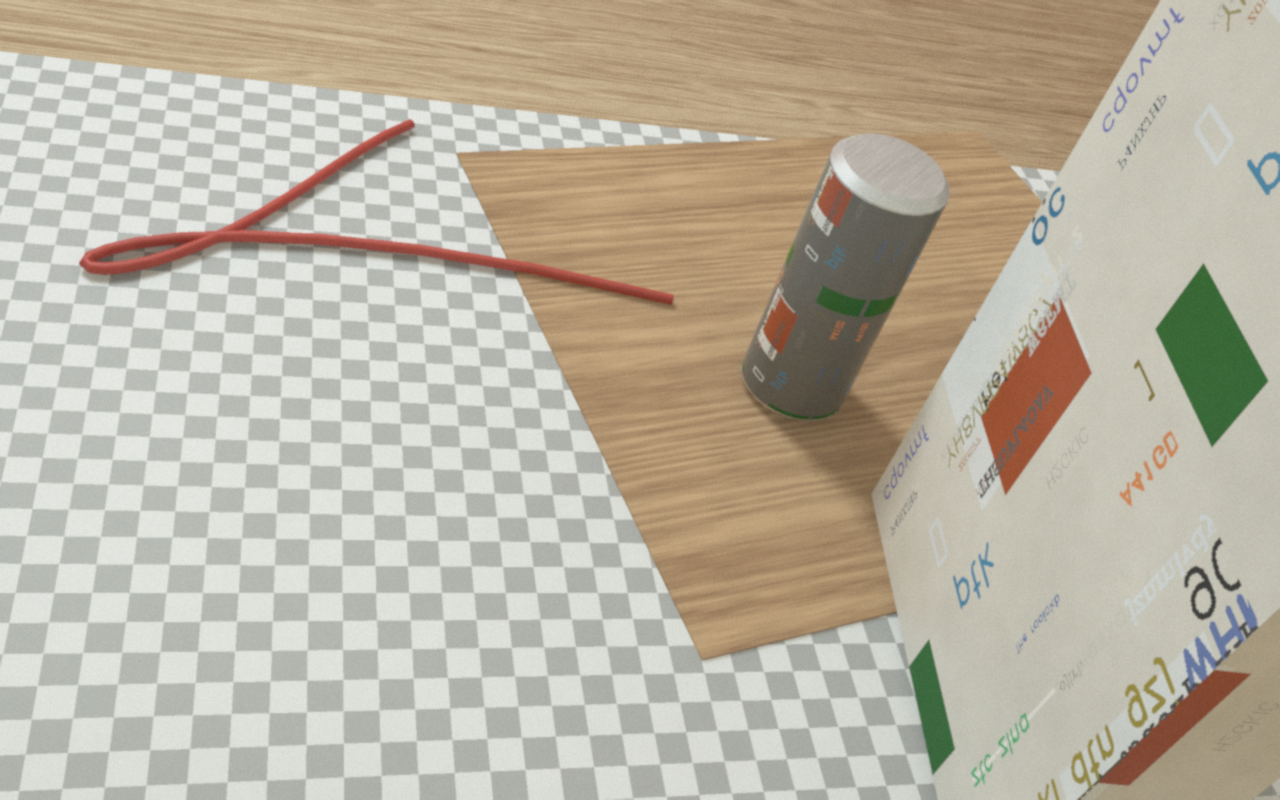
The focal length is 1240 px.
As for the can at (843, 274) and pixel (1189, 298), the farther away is the can at (843, 274).
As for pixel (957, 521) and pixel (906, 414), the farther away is pixel (906, 414).
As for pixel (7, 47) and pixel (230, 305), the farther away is pixel (7, 47).
